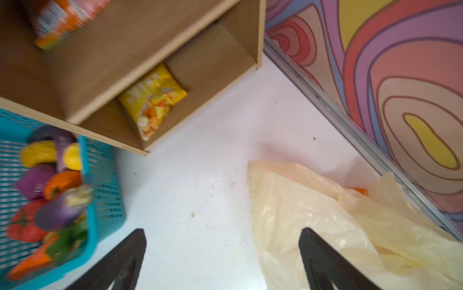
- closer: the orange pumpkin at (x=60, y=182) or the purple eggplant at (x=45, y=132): orange pumpkin
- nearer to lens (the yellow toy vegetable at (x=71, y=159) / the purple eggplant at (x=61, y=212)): purple eggplant
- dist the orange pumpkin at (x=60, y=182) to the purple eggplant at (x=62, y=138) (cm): 10
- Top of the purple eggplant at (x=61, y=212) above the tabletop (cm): 14
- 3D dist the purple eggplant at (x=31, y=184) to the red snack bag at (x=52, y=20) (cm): 31
